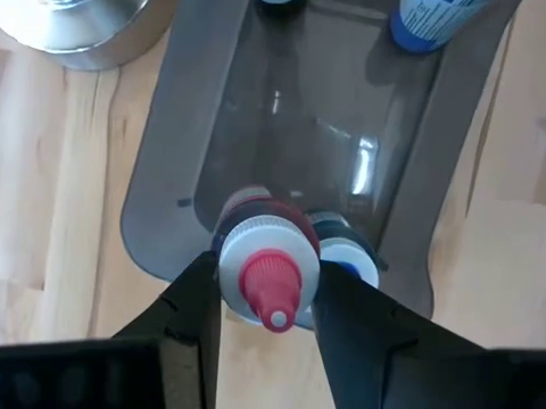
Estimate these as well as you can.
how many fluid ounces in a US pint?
There are 16 US fluid ounces in a US pint.
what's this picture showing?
A gripper's view from above of a small red-capped bottle between its jaws, over a grey tray on a wooden surface.
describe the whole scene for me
A dark gripper at the bottom of the view is around a small bottle with a red pointed cap, seen from above. Behind it is a shiny grey tray with other small bottles on or near it, including a partly visible one with a blue end at the top right. The tray sits on a light wood surface, with a round metal object in the top left corner.
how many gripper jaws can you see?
Two gripper jaws are visible.
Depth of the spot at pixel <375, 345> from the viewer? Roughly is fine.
65 millimeters
